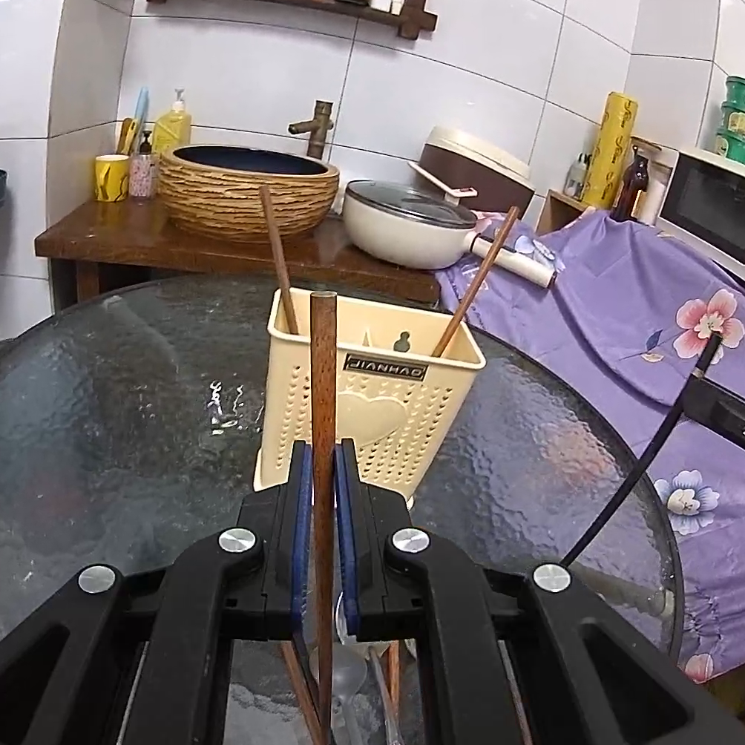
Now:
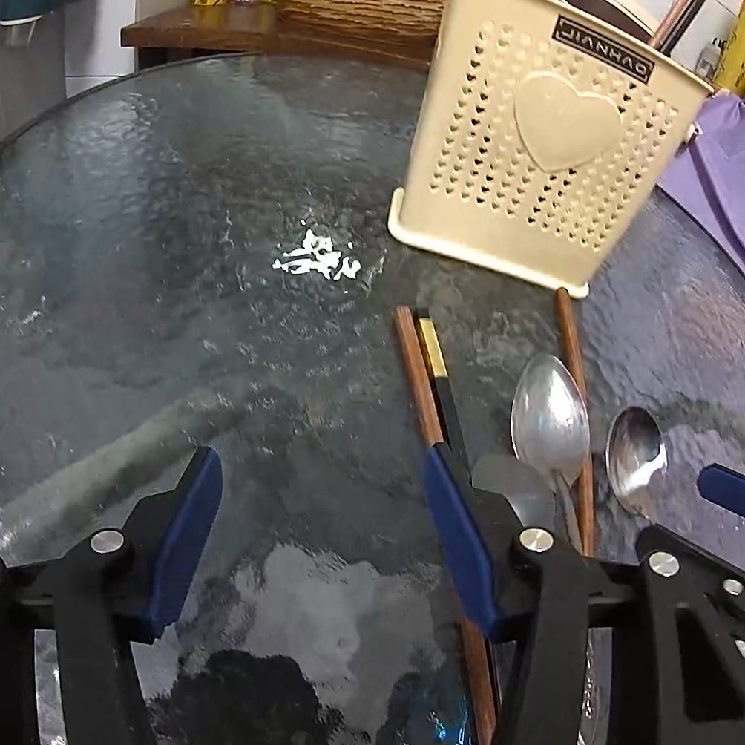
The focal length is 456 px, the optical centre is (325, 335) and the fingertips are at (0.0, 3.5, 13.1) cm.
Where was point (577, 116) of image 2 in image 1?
[371, 414]
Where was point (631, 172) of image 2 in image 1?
[421, 435]
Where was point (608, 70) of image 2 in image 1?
[389, 379]
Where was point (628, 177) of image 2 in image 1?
[420, 438]
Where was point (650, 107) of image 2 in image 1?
[428, 393]
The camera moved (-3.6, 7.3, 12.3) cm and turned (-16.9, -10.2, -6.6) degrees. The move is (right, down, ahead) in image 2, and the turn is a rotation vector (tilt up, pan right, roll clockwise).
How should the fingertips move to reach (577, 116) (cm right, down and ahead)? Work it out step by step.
Same point in image 1: (371, 414)
Lens distortion: too large to triangulate
Depth ≈ 17.4 cm
Right of the camera ≈ 11.9 cm
Down from the camera ≈ -10.4 cm
Offset = (right, down, depth) - fingertips = (11.9, -10.4, 17.4) - (0.0, 3.5, 13.1) = (11.9, -13.9, 4.3) cm
If I closed now, would that point be between the fingertips? no
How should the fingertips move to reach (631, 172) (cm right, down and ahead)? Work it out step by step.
Same point in image 1: (421, 435)
Lens distortion: too large to triangulate
Depth ≈ 18.5 cm
Right of the camera ≈ 15.7 cm
Down from the camera ≈ -8.4 cm
Offset = (right, down, depth) - fingertips = (15.7, -8.4, 18.5) - (0.0, 3.5, 13.1) = (15.7, -11.9, 5.4) cm
If I closed now, would that point be between the fingertips? no
